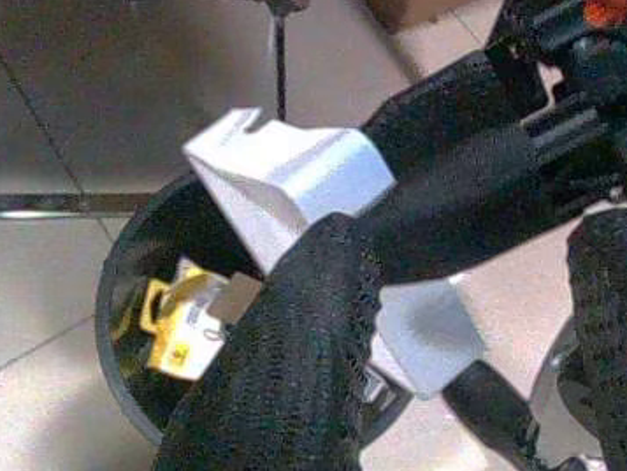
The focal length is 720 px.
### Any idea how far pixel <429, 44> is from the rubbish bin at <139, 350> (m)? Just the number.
0.558

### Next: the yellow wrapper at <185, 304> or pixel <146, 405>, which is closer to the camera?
pixel <146, 405>

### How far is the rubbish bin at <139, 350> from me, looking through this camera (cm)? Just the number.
59.5

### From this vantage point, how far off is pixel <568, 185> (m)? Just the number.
0.167

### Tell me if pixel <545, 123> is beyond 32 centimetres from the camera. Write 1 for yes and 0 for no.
0

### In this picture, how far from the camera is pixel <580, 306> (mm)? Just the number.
96

